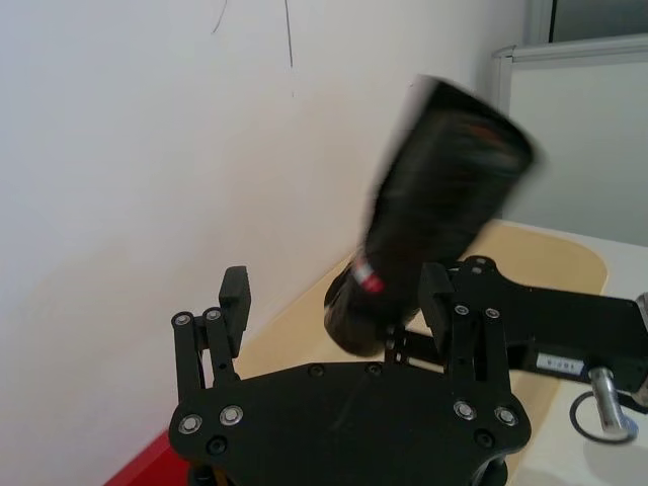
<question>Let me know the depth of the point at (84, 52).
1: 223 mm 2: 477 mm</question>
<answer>1: 223 mm</answer>
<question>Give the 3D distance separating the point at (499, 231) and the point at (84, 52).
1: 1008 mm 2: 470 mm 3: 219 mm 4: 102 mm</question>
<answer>2: 470 mm</answer>
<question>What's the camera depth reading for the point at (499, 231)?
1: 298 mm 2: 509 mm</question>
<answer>2: 509 mm</answer>
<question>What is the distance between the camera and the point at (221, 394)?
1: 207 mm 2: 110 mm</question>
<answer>2: 110 mm</answer>
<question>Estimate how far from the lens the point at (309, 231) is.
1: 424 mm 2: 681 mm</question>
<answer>1: 424 mm</answer>
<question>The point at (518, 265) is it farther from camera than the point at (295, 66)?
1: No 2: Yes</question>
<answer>2: Yes</answer>
